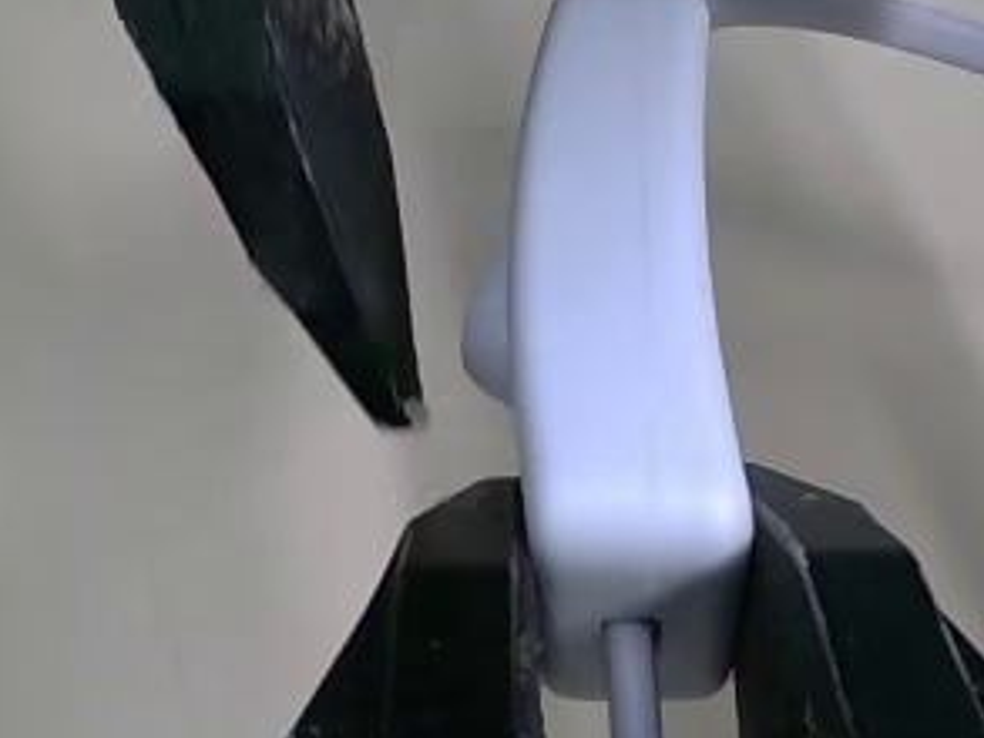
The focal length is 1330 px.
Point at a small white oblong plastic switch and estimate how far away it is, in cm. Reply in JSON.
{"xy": [619, 380], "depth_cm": 8.9}
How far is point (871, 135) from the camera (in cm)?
24.1
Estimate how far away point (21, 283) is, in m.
0.22
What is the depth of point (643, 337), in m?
0.09
